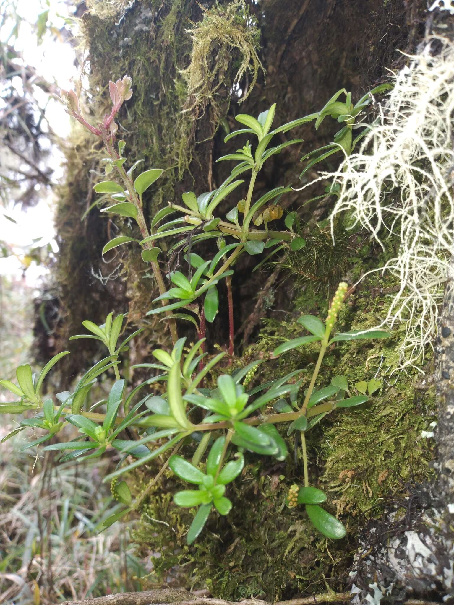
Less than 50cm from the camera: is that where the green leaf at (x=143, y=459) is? yes
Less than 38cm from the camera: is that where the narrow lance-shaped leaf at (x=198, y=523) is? yes
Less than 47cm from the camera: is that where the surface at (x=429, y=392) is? yes
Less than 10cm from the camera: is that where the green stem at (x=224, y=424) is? no
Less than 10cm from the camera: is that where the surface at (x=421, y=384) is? no
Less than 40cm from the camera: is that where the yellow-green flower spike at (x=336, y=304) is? yes
